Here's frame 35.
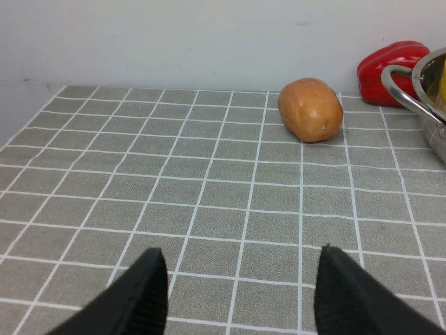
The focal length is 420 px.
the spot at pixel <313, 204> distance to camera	37.4 centimeters.
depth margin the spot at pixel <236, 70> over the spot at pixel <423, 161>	15.2 centimeters.
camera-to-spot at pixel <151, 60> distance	57.9 centimeters.
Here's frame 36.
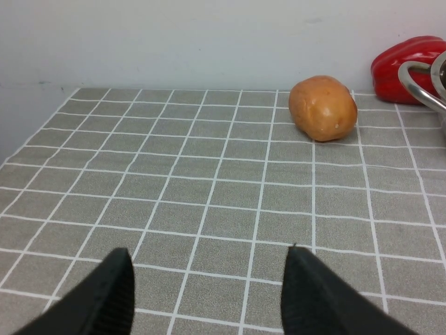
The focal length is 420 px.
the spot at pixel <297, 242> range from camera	33.8 centimeters.
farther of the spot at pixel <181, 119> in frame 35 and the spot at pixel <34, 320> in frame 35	The spot at pixel <181, 119> in frame 35.
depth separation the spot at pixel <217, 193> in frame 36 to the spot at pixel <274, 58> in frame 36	16.7 centimeters.
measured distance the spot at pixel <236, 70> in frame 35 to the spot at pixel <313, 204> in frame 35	26.8 centimeters.
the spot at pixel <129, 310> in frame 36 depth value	10.8 centimeters.
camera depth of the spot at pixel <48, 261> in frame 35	33.1 centimeters.
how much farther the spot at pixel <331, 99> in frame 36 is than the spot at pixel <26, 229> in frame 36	6.9 centimeters.
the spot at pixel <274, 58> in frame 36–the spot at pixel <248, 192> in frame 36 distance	24.1 centimeters.
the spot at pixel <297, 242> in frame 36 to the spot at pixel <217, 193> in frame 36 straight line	9.2 centimeters.
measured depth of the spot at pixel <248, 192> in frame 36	39.3 centimeters.
